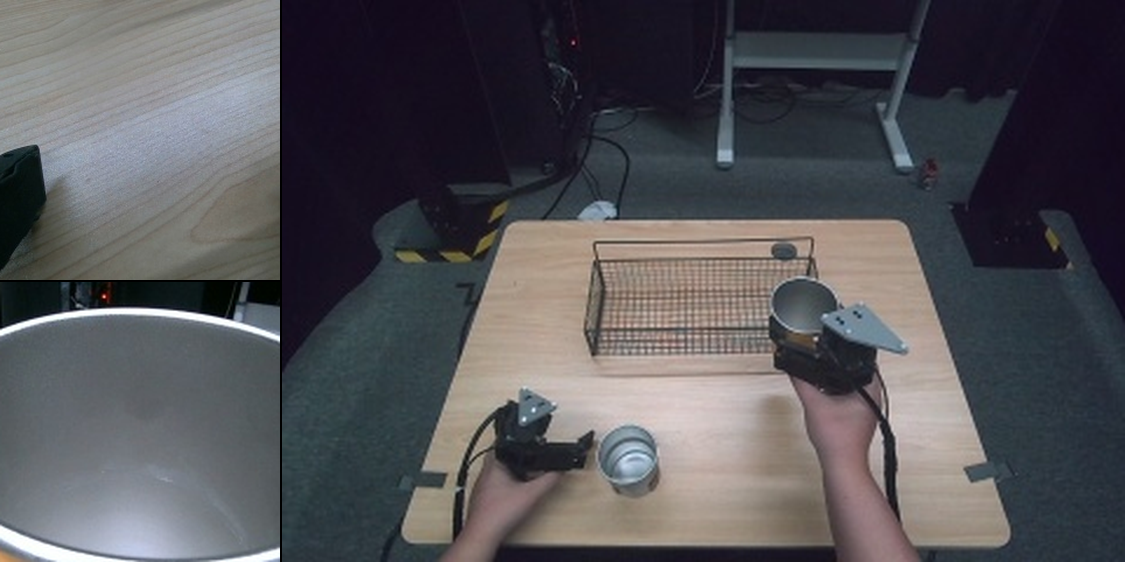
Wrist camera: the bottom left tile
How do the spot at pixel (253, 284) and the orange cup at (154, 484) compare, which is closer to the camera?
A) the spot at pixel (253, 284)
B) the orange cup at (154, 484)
B) the orange cup at (154, 484)
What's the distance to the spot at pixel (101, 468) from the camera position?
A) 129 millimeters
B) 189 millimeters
A) 129 millimeters
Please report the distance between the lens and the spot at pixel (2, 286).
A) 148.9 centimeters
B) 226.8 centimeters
A) 148.9 centimeters
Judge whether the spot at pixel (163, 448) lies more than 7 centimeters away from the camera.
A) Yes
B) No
A) Yes
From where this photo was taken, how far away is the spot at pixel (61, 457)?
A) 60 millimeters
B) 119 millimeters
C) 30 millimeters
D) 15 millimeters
B) 119 millimeters
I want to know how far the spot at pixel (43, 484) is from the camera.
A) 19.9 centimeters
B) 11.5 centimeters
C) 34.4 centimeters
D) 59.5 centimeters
B) 11.5 centimeters
